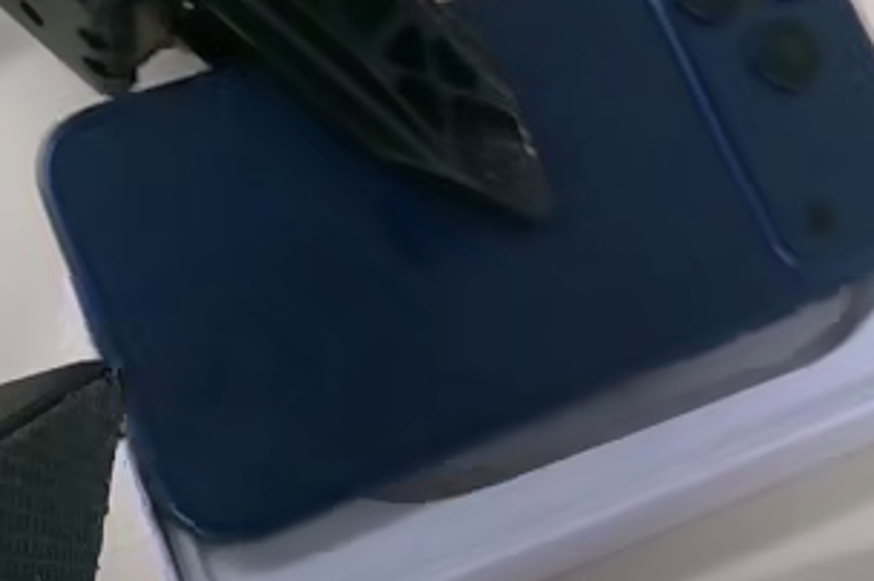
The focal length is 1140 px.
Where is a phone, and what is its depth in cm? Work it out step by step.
Location: (760, 113)
Edge pixels: (103, 353), (867, 40)
Apparent size = √((867 - 103)² + (353 - 40)²) = 826 px
Physical size ≈ 15.0 cm
Distance = focal length · physical size / apparent size = 1140 · 15.0 / 826 = 20.7 cm
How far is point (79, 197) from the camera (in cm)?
18.5
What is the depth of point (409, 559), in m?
0.184
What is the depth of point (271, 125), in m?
0.190
